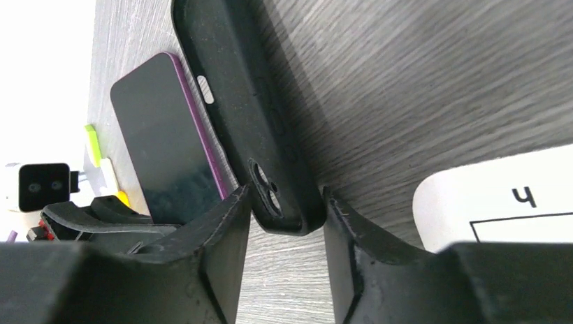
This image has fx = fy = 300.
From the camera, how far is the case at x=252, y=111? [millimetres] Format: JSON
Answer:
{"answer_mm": 158}
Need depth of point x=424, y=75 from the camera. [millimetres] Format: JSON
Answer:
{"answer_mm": 102}
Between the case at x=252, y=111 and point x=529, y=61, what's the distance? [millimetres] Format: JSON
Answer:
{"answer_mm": 115}
